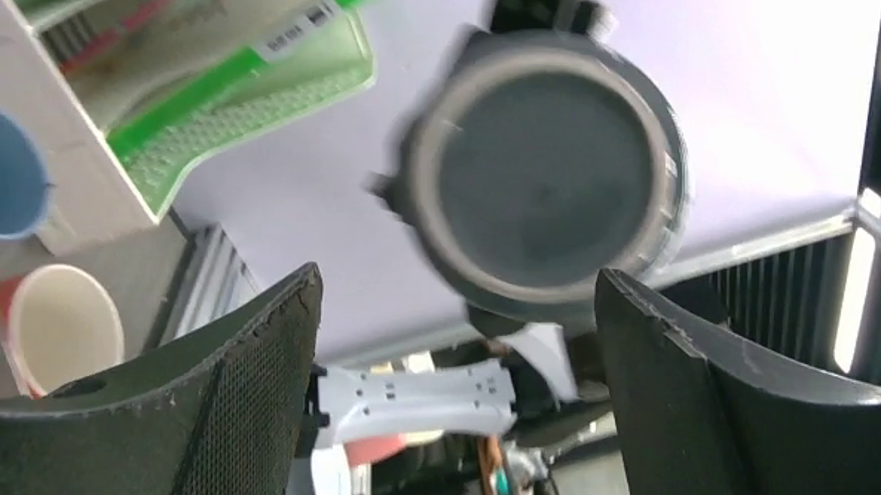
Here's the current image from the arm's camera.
The lateral move that lines the hand up with the light blue mug near 24,179 is 10 inches left.
Ignoring sideways offset, the light blue mug near 24,179 is ahead of the fingertips along the gripper's pointing direction by 6 inches.
